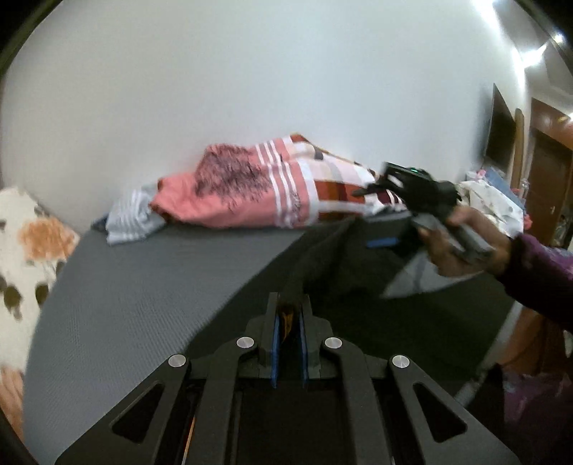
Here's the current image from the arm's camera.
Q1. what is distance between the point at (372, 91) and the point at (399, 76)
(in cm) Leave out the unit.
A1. 17.0

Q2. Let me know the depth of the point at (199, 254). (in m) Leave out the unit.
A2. 0.396

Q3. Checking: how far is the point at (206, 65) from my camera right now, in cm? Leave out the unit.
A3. 38.7

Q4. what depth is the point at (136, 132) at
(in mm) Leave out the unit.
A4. 408

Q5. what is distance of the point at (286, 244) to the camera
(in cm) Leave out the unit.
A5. 46.0

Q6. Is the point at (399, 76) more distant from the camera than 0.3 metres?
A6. yes

